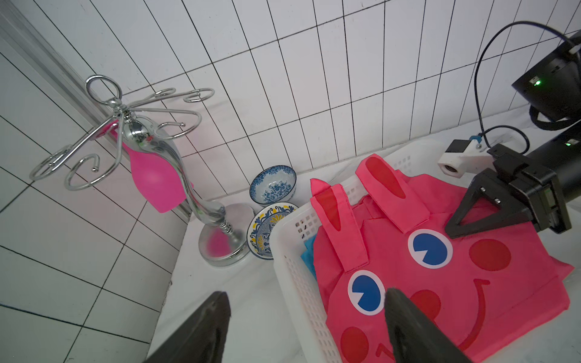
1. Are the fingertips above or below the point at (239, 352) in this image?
Above.
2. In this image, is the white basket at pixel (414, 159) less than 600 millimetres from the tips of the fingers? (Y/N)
Y.
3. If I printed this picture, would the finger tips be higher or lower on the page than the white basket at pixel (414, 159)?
Lower.
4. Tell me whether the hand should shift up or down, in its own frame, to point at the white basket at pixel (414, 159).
Down.
